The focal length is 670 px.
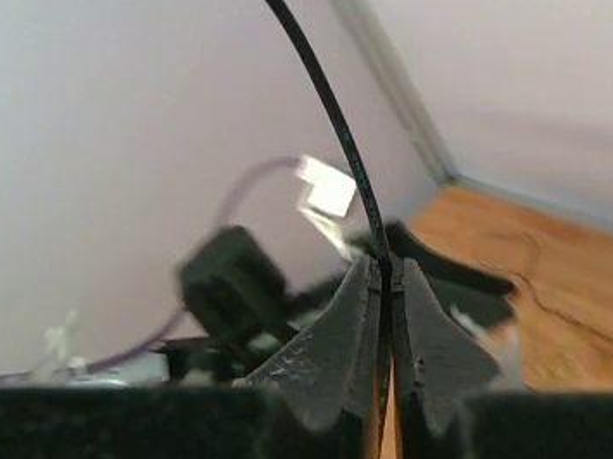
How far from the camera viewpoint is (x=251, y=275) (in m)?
0.50

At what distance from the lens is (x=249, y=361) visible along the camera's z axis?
530 mm

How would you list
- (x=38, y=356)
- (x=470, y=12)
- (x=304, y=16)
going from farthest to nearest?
(x=304, y=16)
(x=38, y=356)
(x=470, y=12)

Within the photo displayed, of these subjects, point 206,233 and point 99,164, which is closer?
point 99,164

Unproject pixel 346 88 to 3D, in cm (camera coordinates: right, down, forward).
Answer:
(6.0, -21.1, 99.4)

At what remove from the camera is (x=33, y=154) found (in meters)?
0.81

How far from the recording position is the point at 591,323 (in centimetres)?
73.0

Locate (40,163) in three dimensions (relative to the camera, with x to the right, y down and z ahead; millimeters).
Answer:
(-305, -79, 816)

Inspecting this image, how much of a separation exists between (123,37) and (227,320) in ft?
1.51

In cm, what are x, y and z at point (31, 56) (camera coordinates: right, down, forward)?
(-30.6, -19.6, 78.2)

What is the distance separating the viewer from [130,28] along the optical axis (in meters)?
0.83

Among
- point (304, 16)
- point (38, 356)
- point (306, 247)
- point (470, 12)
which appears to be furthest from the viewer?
point (306, 247)

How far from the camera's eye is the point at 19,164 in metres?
0.81

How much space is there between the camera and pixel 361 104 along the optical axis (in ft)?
3.32

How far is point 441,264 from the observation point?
1.818 feet

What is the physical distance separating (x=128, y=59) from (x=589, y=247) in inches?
24.20

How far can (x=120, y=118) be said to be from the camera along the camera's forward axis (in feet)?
2.78

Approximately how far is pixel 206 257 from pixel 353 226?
4.40 inches

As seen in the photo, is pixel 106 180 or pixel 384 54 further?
pixel 384 54

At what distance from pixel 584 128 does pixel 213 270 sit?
483 mm

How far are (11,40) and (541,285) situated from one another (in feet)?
2.22

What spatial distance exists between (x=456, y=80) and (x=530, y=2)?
0.23 metres

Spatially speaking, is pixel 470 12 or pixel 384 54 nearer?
pixel 470 12
